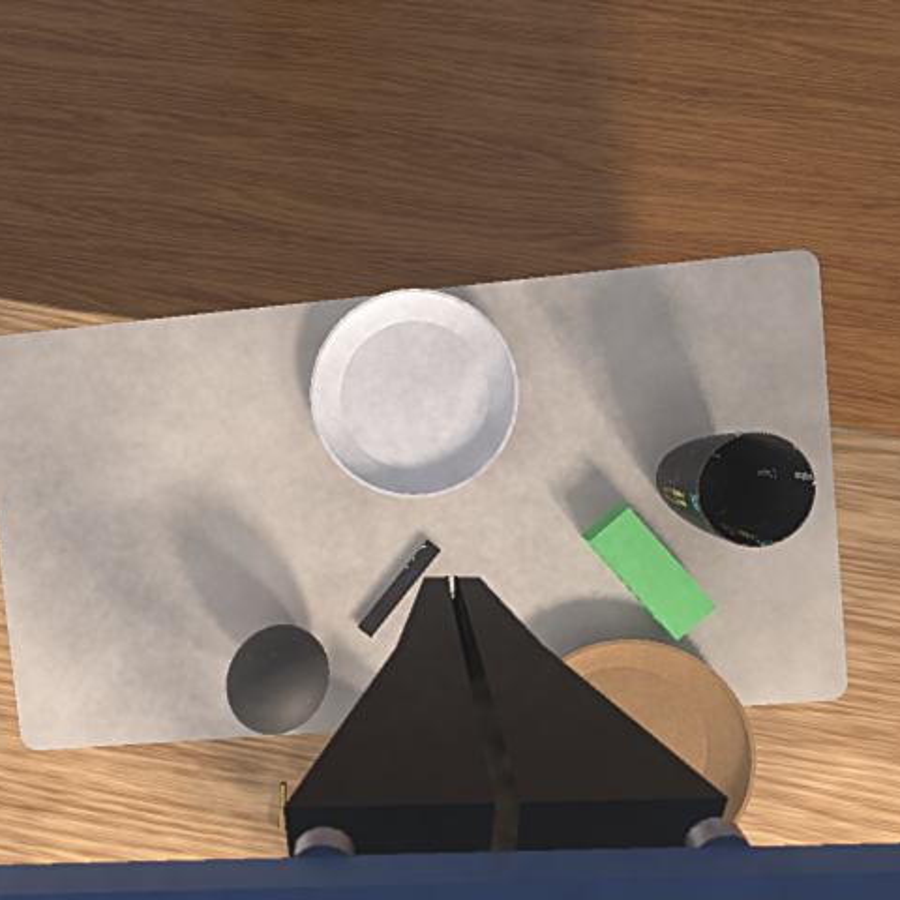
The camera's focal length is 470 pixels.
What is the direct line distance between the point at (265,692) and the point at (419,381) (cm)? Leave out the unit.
22

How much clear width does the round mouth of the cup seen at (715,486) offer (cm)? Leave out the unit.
6

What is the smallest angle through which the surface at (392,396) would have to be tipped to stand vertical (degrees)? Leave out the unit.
90

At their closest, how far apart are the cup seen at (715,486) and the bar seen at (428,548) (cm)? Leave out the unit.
15

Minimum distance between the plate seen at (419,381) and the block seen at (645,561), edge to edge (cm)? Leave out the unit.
8

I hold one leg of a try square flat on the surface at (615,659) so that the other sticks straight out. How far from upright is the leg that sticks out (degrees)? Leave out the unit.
23

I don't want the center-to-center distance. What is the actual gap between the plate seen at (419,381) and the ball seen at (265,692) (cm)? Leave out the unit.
10

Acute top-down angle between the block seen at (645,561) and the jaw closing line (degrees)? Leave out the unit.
49

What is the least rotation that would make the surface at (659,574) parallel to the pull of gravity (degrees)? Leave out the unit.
90

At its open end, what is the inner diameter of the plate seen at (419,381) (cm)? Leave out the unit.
14

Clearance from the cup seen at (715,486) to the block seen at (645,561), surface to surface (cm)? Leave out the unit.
2

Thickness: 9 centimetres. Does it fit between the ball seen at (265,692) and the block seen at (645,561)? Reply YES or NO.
YES.

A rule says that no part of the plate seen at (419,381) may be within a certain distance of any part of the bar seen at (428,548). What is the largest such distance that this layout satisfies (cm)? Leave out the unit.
3

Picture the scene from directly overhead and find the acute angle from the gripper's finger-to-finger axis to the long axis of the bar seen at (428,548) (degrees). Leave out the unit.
51

